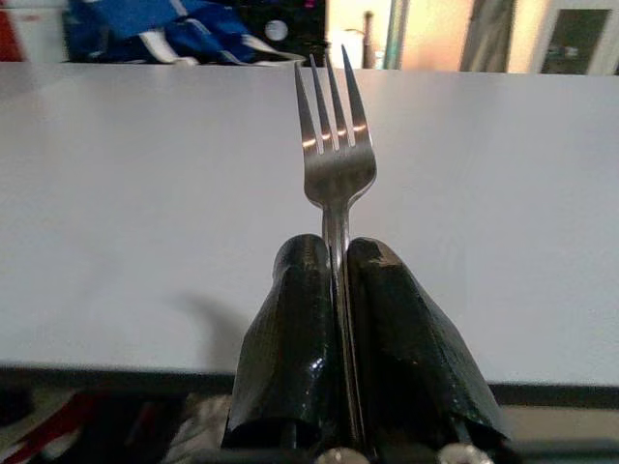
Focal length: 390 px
1. How far does the fork located at [336, 162] lie from the point of view of this shot? Answer in m.
0.12 m
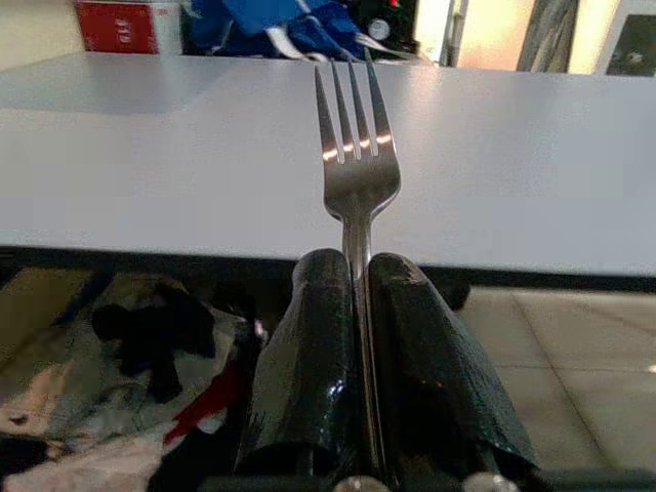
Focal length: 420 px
2. How far does the silver fork located at [356, 165] lie from the point of view of this shot? Answer in m.
0.13 m
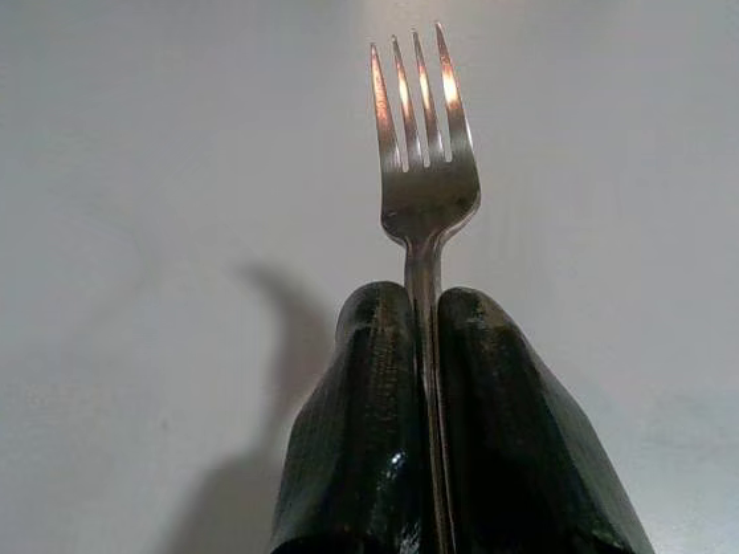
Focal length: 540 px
3. How far does the surface at [556, 322] lie from the point of view of this shot? Answer in m.
0.16 m
